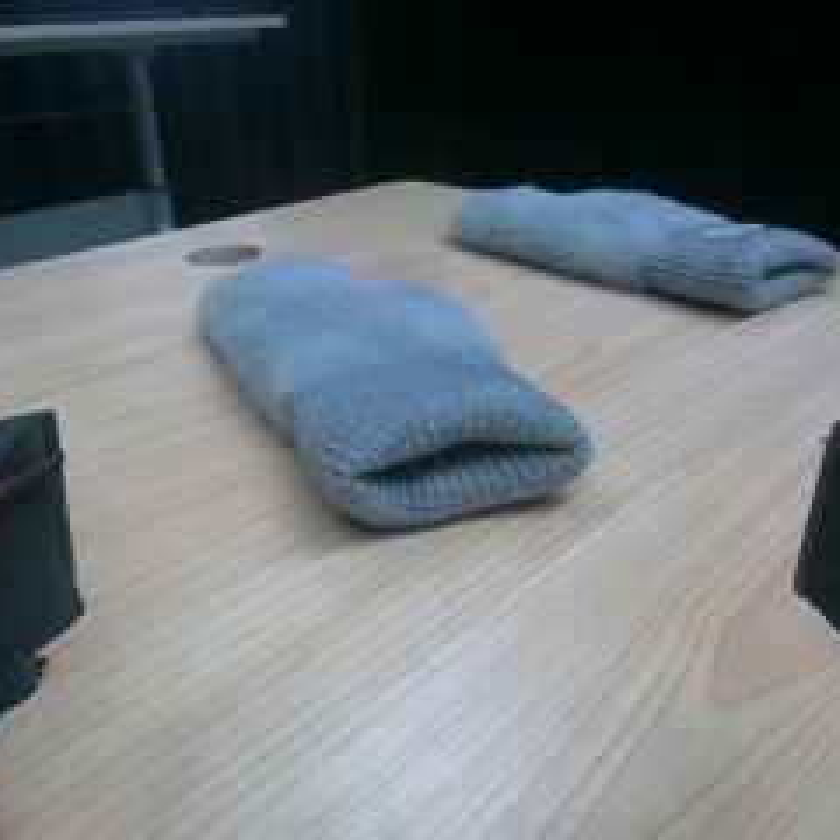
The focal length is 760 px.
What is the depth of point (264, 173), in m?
1.572
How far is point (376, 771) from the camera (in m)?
0.150
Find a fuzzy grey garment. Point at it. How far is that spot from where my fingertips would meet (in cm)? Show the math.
Where the fingertips would meet: pixel (433, 463), depth ~ 11.2 cm
Fuzzy grey garment: pixel (628, 239), depth ~ 39.5 cm
Ahead = object depth - fingertip depth = 39.5 - 11.2 = 28.3 cm
Right of the fingertips ~ 12.9 cm
Down from the fingertips ~ -10.0 cm
Total distance = sqrt(ahead**2 + right**2 + down**2) = sqrt(28.3**2 + 12.9**2 + (-10.0)**2) = 32.7 cm
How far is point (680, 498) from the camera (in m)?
0.229
